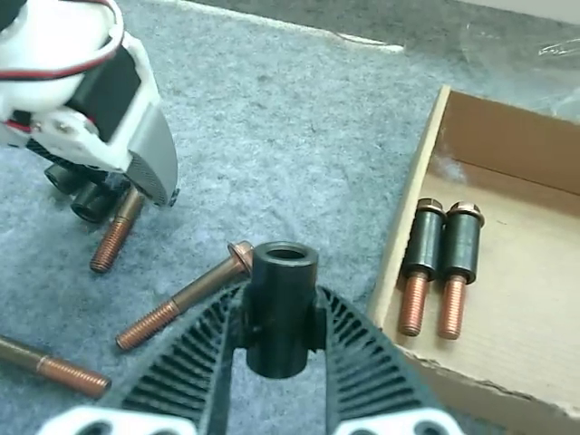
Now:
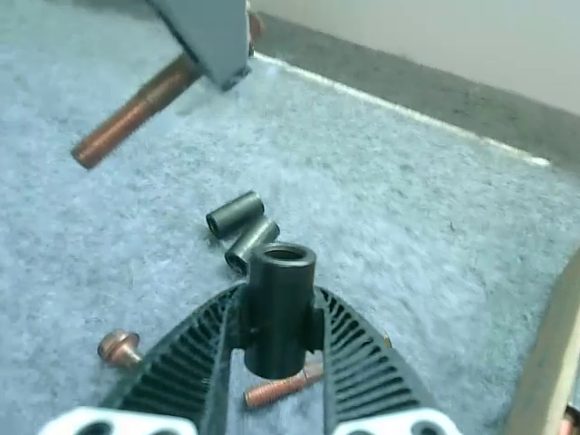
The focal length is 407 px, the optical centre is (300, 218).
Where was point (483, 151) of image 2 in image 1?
[339, 47]
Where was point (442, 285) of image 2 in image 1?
[308, 186]
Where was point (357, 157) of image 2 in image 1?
[211, 77]
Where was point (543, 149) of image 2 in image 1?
[396, 35]
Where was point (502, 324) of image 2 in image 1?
[365, 209]
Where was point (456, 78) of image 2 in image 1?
out of view
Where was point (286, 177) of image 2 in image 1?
hidden
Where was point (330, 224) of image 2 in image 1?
[188, 152]
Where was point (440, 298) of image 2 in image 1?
[307, 199]
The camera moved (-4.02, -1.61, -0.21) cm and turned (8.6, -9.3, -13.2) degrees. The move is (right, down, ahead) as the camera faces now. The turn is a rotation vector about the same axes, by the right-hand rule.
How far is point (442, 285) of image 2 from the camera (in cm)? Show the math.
In image 1: (308, 186)
Lens distortion: small
With the camera's turn undone = (308, 186) rotated by (-8.6, 9.3, 13.2) degrees = (375, 257)
Shift in x = 375 − 442 = -67 px
Pixels from centre = 375 − 300 = 75 px
Depth = (focal length × move right − pixels from centre × move ahead) ÷ shift = (407 × (-4.02) − 75 × (-0.21)) ÷ (-67) = (-1636.14 − (-15.75)) ÷ (-67) = -1620.39 ÷ (-67) = 24.2 cm
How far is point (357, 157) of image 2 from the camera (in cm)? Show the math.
In image 1: (211, 77)
Lens distortion: small
With the camera's turn undone = (211, 77) rotated by (-8.6, 9.3, 13.2) degrees = (306, 136)
Shift in x = 306 − 357 = -51 px
Pixels from centre = 306 − 300 = 6 px
Depth = (focal length × move right − pixels from centre × move ahead) ÷ shift = (407 × (-4.02) − 6 × (-0.21)) ÷ (-51) = (-1636.14 − (-1.26)) ÷ (-51) = -1634.88 ÷ (-51) = 32.1 cm
